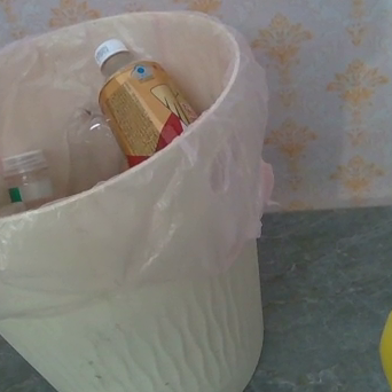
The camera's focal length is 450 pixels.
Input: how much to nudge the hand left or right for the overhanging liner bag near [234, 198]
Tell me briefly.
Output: 4.2 cm right.
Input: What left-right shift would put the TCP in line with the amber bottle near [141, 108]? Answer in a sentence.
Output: My estimate is 1.3 cm left.
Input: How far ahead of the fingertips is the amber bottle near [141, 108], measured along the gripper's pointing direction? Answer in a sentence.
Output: That'd be 27.1 cm.
